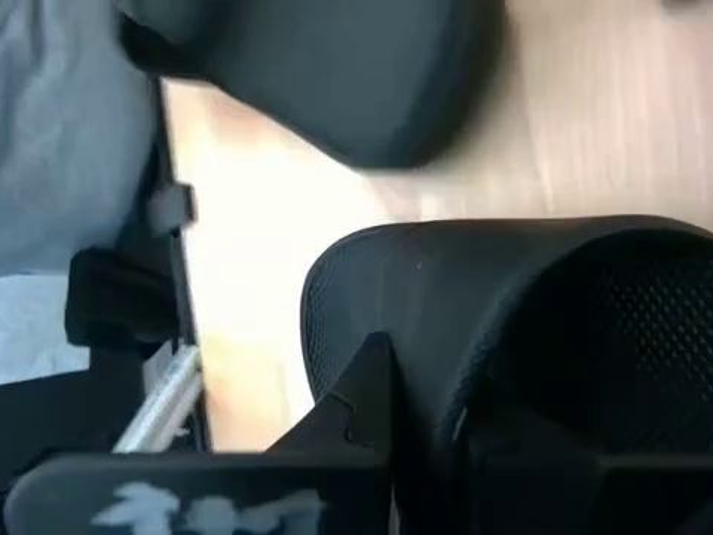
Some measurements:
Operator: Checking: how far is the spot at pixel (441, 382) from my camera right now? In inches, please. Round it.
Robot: approximately 3 in
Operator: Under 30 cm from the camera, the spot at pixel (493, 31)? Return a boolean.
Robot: true
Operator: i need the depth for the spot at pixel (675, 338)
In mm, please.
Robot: approximately 110 mm
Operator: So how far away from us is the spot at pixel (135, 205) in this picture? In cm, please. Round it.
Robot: approximately 68 cm
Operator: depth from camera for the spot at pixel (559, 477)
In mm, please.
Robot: approximately 42 mm
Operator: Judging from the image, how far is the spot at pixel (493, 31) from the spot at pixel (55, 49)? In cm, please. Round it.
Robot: approximately 62 cm
